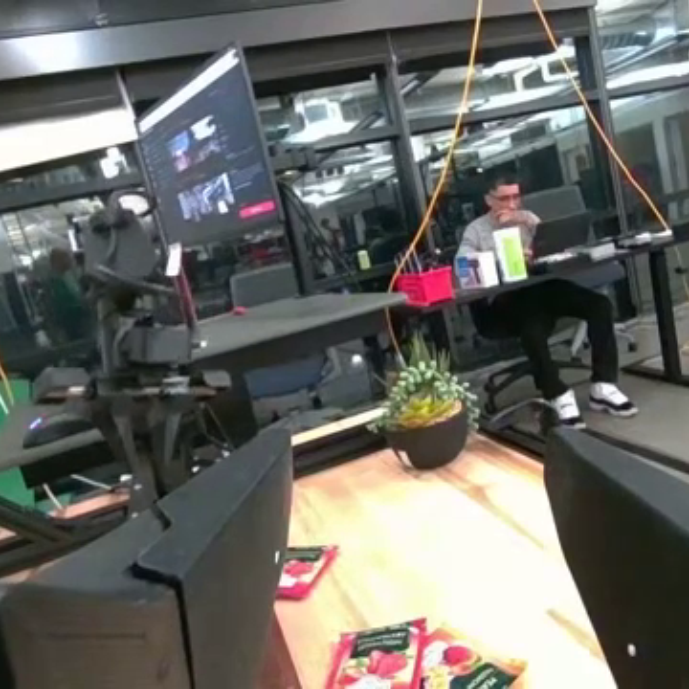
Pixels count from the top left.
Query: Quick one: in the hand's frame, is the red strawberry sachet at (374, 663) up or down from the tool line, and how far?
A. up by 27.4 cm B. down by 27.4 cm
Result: B. down by 27.4 cm
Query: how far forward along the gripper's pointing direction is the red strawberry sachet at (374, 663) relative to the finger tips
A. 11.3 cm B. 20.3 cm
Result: B. 20.3 cm
